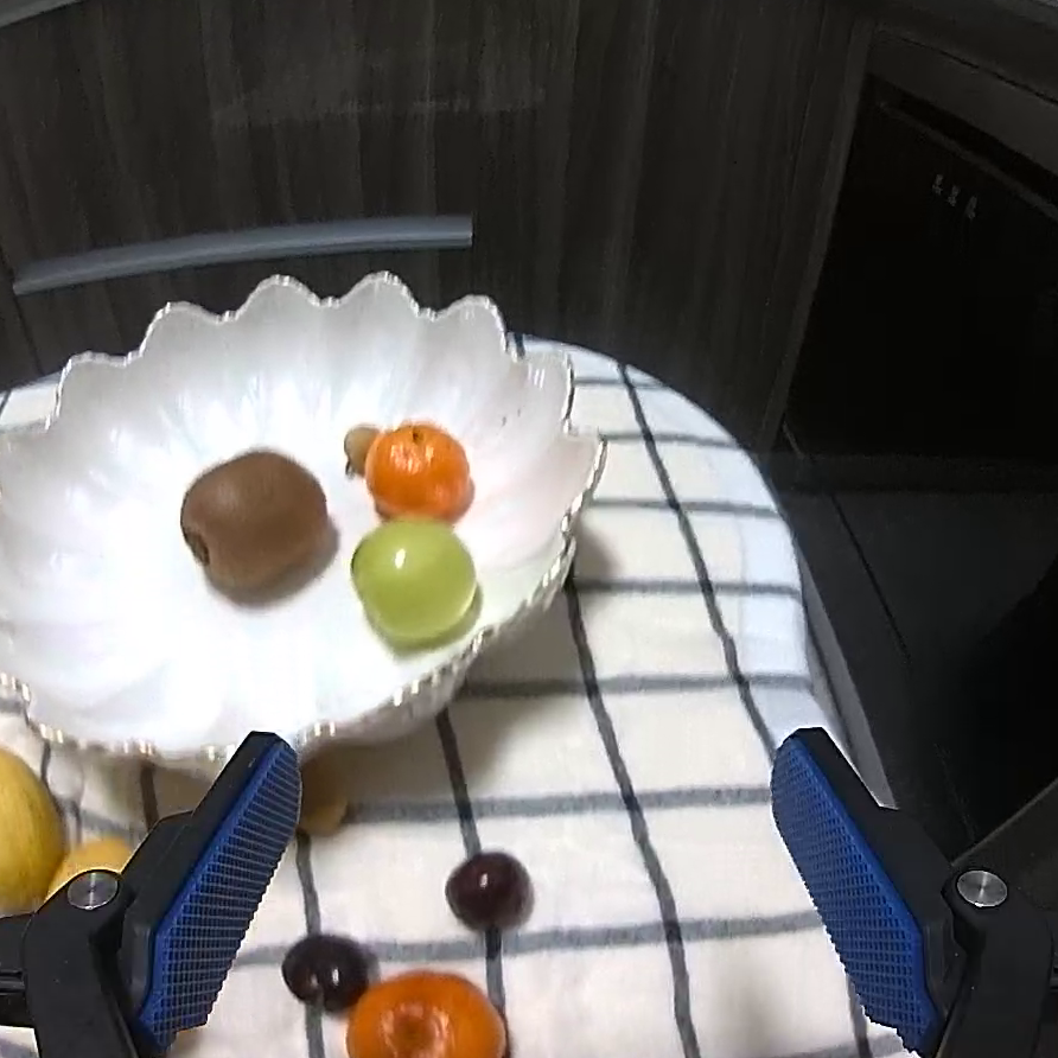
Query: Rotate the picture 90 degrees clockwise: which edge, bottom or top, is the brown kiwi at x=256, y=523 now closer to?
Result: Top
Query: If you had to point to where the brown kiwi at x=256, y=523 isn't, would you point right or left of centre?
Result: Right
